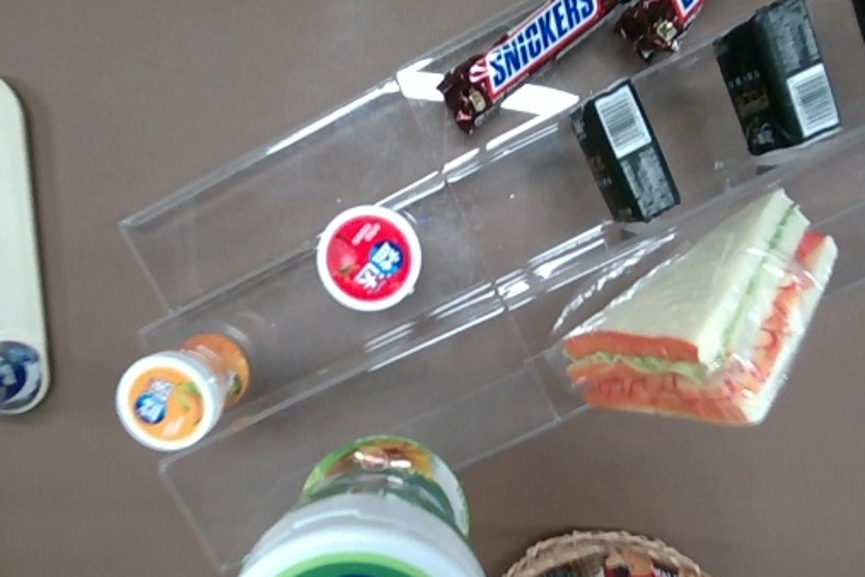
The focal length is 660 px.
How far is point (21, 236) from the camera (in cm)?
52.0
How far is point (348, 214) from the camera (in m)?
0.34
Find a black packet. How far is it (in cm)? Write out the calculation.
Location: (615, 132)
Opposite edges: (597, 96), (652, 219)
Span in the image = √((652 - 597)² + (219 - 96)²) = 135 px
True span ≈ 7.3 cm
Distance from the camera = focal length · true span / span in the image = 660 · 7.3 / 135 = 35.7 cm
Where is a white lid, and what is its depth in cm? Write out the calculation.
Location: (159, 413)
Opposite edges: (132, 436), (205, 364)
Span in the image = √((205 - 132)² + (436 - 364)²) = 103 px
True span ≈ 5.9 cm
Distance from the camera = focal length · true span / span in the image = 660 · 5.9 / 103 = 37.8 cm
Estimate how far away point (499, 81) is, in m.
0.44
